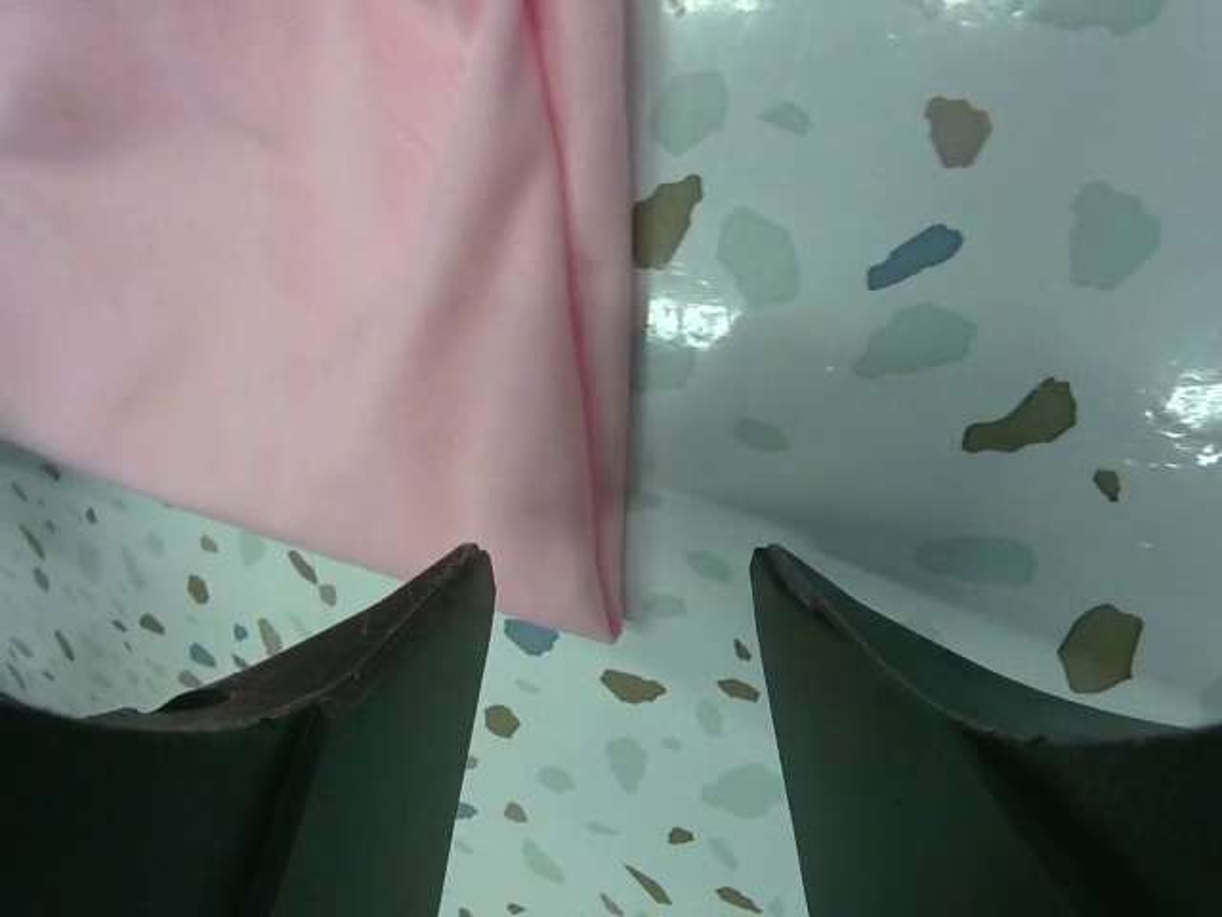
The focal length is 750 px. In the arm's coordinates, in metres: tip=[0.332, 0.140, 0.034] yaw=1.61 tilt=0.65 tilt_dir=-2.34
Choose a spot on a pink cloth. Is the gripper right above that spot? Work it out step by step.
Pink cloth: pixel (316, 268)
Going straight down, the gripper lands at: (673, 508)
Error right in the picture ≈ -0.093 m
Error up in the picture ≈ 0.048 m
Picture right, in the arm's axes = (cos(yaw), sin(yaw)) = (cos(1.61), sin(1.61)) = (-0.039, 0.999)
Picture up, in the arm's axes = (-sin(yaw), cos(yaw)) = (-0.999, -0.039)
Move = error right * picture right + error up * picture up = -0.093 * (-0.039, 0.999) + 0.048 * (-0.999, -0.039) = (-0.044, -0.095) m
Target = tip + move = (0.332, 0.140) + (-0.044, -0.095) = (0.288, 0.045) m
Length of the move = sqrt((-0.044)^2 + (-0.095)^2) = 0.105 m
Lined up (within 0.02 m)? 0.105 >= 0.02, so no
